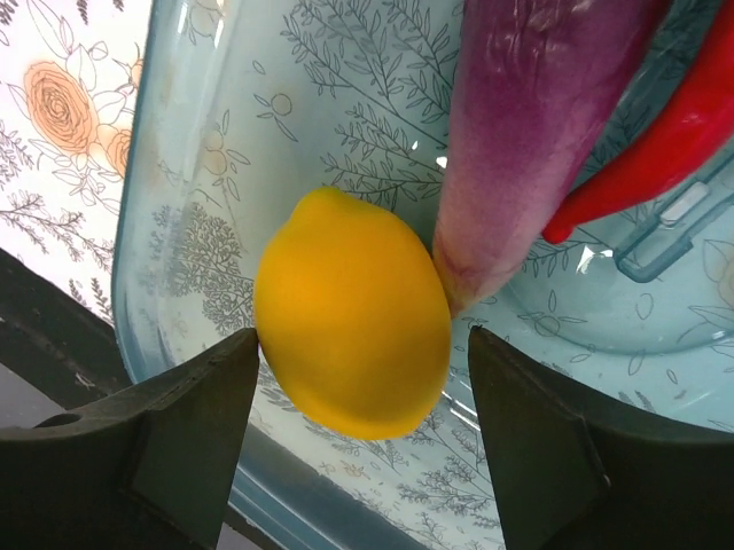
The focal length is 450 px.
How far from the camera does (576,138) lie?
0.353 ft

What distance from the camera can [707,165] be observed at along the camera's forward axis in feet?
0.432

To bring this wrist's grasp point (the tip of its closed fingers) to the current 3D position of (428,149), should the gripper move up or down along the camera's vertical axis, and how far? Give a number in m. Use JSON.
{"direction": "up", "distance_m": 0.065}

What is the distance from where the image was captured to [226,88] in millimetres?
171

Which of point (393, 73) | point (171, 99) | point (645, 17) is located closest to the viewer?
point (645, 17)

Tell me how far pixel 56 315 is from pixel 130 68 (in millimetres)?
179

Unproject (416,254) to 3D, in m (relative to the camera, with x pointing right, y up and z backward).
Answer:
(0.015, 0.008, -0.140)

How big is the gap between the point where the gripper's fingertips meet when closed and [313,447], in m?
0.138

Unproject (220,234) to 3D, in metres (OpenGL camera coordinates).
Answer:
(-0.067, 0.021, -0.206)

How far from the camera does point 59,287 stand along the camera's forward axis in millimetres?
266

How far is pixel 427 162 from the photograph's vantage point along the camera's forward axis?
15.9 cm

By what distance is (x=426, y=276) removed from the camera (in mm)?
139

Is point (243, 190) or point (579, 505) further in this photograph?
point (243, 190)

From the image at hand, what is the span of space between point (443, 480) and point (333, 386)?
139 millimetres

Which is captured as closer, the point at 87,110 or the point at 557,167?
the point at 557,167

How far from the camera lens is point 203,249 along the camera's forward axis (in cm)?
21.4

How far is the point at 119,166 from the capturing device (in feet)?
0.677

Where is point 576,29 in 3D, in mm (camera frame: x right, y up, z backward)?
(44, 53, -94)

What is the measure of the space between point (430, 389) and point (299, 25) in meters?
0.128

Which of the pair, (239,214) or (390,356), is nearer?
(390,356)

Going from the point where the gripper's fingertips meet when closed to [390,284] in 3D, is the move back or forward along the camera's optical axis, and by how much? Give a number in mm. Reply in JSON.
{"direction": "back", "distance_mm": 18}

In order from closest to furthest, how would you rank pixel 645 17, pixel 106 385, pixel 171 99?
pixel 645 17 < pixel 171 99 < pixel 106 385

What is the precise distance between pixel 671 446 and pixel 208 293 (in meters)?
0.212

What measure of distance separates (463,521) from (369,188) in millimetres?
193

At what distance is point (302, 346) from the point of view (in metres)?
0.131

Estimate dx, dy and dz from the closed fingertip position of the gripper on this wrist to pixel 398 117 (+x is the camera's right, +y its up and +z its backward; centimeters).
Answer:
(1.2, 7.5, -0.6)

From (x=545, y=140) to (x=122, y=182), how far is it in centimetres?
18.9
